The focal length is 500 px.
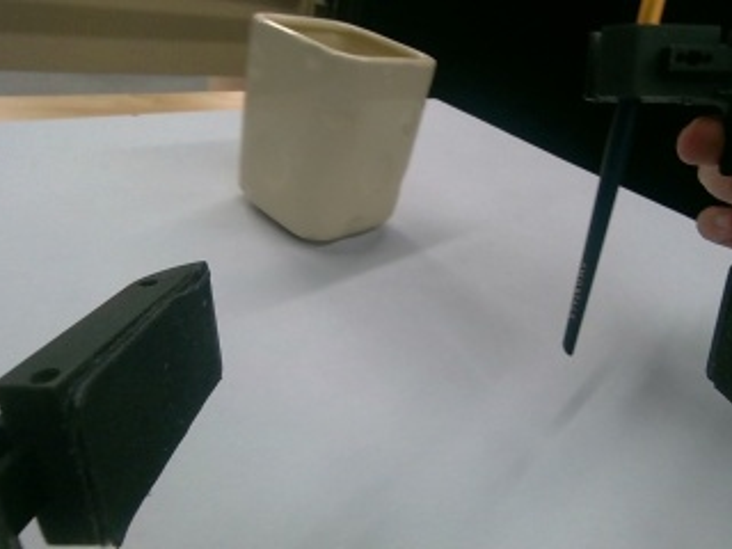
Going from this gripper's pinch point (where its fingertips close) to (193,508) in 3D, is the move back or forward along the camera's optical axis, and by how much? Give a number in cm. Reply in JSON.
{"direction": "forward", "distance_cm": 5.0}

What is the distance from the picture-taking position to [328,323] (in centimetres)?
24.5

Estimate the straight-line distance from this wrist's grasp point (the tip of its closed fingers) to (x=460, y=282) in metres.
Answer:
0.195

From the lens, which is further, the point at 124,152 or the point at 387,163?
the point at 124,152

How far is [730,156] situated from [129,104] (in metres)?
0.467

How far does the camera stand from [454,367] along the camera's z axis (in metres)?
0.238

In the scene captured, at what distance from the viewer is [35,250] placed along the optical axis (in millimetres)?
244

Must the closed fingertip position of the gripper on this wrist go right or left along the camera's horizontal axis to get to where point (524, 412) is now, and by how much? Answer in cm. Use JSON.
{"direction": "right", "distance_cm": 5.3}

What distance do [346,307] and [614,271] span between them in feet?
0.730

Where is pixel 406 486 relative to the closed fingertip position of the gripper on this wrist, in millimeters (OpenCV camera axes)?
(-5, 75, 70)

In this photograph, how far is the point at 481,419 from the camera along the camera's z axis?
0.699 ft

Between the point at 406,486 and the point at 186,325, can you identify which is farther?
the point at 406,486

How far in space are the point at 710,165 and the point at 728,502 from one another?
14.7 centimetres

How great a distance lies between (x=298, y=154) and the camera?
10.55 inches

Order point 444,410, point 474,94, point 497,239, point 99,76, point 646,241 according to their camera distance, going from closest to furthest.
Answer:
point 444,410 < point 497,239 < point 646,241 < point 474,94 < point 99,76

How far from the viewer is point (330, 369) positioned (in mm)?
220

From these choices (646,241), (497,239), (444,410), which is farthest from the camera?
(646,241)

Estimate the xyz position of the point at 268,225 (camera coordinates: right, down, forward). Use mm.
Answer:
(-57, -30, 306)

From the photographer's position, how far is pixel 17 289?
0.222 meters

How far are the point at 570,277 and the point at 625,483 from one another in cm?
16.5

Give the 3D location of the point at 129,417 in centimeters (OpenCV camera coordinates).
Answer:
(-3.1, 1.9, 6.9)

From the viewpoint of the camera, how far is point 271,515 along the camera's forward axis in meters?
0.163

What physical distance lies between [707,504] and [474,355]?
118 millimetres

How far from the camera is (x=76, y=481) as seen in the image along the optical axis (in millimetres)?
61

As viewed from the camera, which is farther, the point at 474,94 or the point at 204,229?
the point at 474,94

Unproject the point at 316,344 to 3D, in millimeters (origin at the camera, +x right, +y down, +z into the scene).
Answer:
(-22, 32, 232)

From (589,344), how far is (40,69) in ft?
5.238
